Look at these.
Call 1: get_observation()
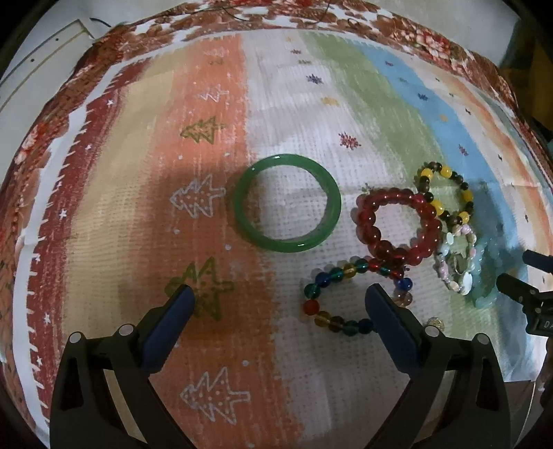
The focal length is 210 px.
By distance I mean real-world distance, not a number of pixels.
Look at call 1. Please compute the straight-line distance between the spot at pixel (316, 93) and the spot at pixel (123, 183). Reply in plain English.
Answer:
The distance is about 21.9 cm.
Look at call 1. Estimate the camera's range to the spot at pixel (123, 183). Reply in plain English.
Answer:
The camera is 14.6 cm from the spot at pixel (123, 183).
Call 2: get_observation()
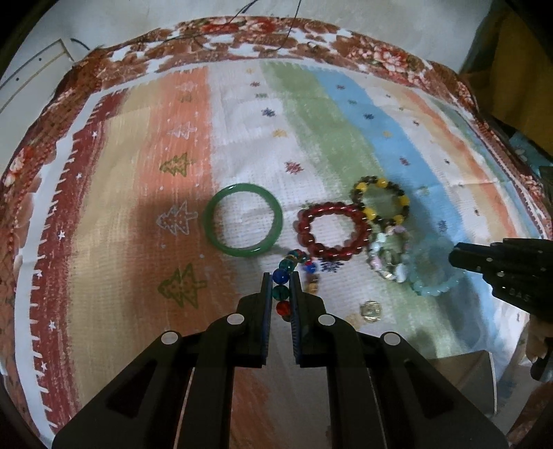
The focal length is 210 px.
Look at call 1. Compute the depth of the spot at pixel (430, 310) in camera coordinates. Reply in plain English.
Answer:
The camera is 11.8 cm from the spot at pixel (430, 310).
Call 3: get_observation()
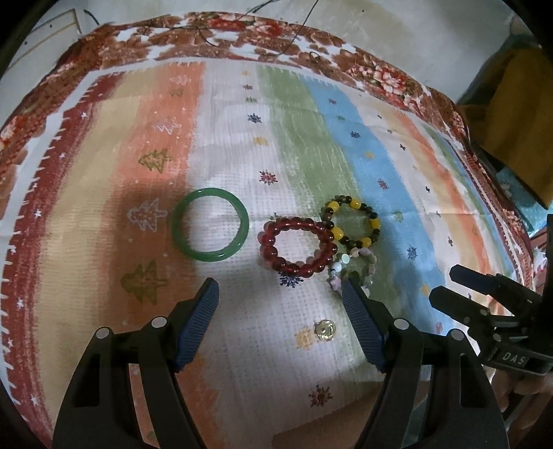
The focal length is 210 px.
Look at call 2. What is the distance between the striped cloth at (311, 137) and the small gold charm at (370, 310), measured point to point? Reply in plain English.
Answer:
About 22.4 cm, straight-line.
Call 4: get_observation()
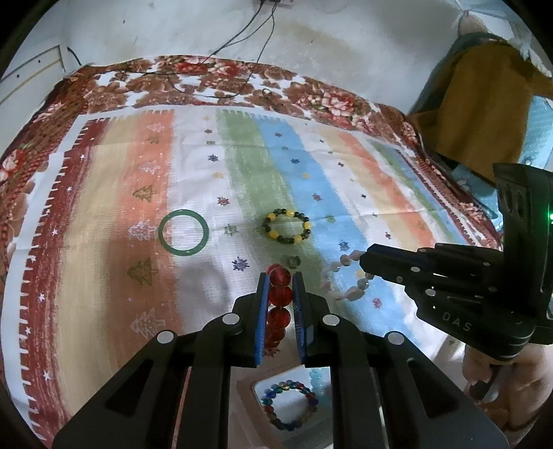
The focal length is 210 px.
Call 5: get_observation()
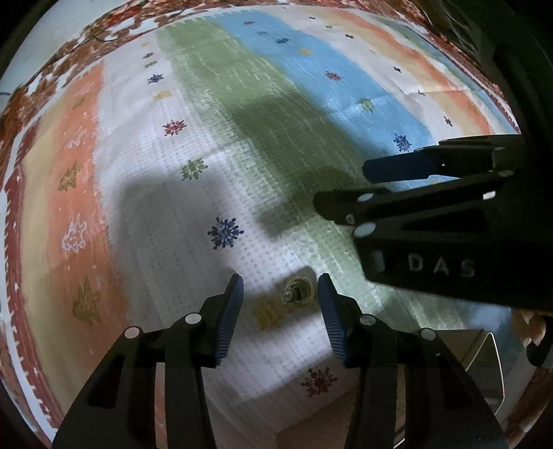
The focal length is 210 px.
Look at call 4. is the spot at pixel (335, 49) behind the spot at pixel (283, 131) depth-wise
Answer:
yes
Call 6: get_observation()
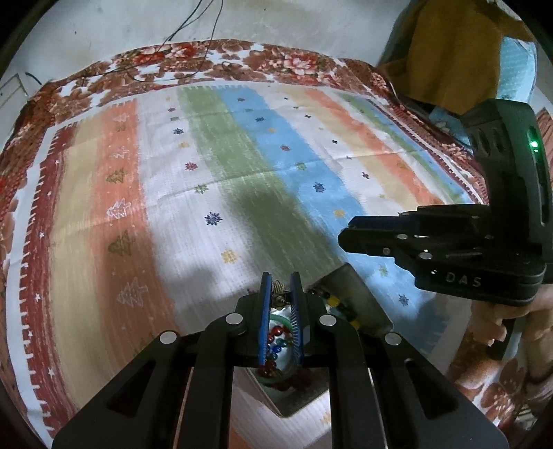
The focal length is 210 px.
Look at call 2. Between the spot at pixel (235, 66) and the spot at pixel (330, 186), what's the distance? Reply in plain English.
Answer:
I get 37.0 cm.
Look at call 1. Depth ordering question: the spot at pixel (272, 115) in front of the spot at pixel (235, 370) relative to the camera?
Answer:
no
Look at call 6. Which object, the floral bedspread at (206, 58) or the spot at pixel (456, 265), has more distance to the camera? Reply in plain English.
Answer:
I'd go with the floral bedspread at (206, 58).
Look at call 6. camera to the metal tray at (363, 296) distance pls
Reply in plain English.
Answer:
I'd say 20.5 cm.
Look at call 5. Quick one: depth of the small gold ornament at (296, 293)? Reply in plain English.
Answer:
The small gold ornament at (296, 293) sits about 12.9 cm away.
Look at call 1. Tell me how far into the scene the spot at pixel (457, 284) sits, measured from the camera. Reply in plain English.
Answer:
Looks like 12.1 cm.
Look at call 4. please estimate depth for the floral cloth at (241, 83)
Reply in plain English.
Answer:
Somewhere near 67.9 cm.
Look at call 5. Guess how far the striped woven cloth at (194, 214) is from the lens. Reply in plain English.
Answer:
Roughly 13.9 cm from the viewpoint.
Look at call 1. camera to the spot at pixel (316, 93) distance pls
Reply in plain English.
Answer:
The depth is 20.3 cm.
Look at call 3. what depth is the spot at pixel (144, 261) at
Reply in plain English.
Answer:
Somewhere near 15.4 cm.
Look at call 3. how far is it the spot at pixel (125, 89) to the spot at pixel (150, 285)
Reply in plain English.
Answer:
About 36.1 cm.
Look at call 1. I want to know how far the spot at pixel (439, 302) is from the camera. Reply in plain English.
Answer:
Approximately 12.0 cm.
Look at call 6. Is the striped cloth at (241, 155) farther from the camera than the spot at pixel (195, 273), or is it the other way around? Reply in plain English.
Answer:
The farther one is the striped cloth at (241, 155).
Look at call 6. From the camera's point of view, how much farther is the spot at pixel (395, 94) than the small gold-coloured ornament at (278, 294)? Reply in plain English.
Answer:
My estimate is 84.1 cm.
